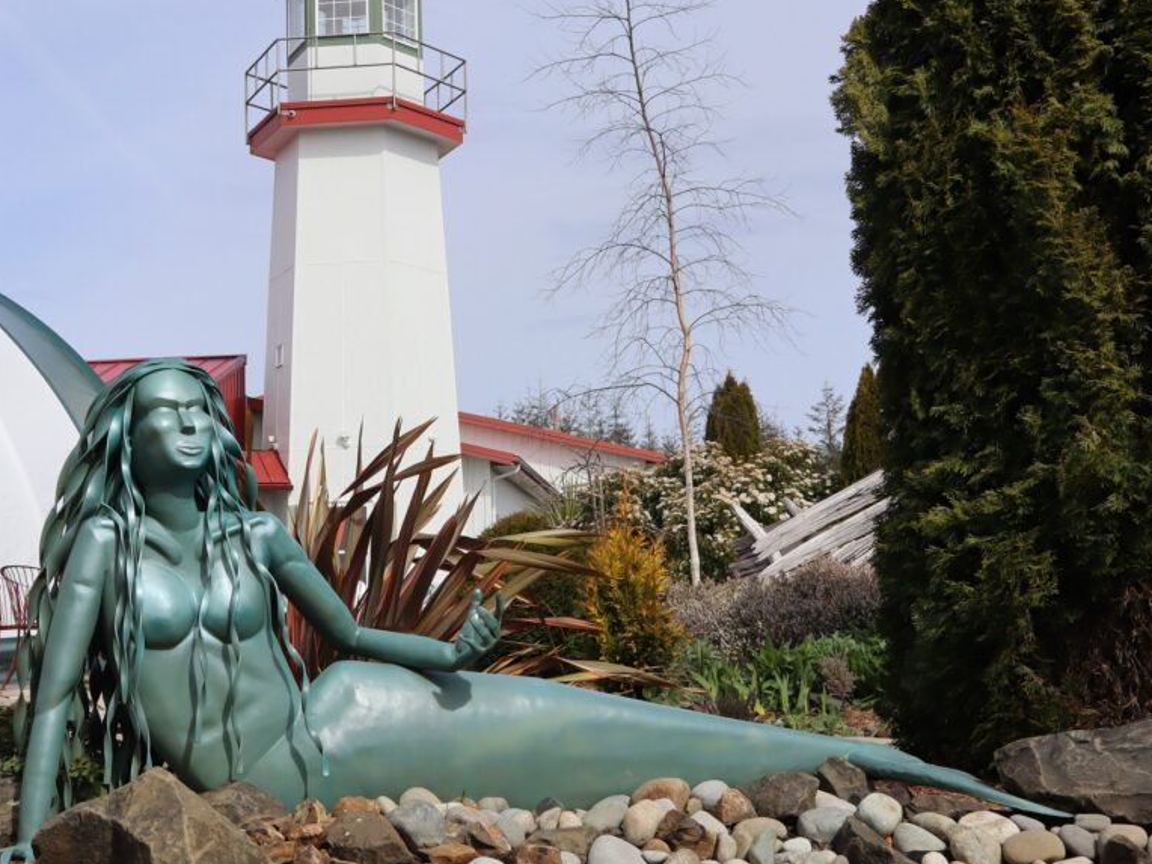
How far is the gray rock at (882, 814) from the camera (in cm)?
318.8
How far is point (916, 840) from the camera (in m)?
3.090
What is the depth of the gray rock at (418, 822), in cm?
293.0
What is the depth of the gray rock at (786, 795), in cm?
326.6
